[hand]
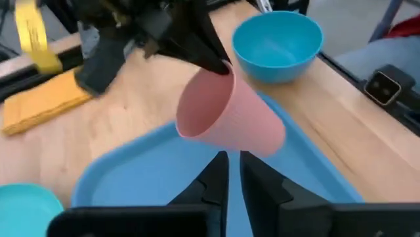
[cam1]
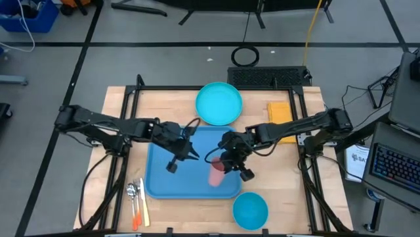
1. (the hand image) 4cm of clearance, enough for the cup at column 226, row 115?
No.
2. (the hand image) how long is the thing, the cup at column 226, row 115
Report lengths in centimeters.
12cm.
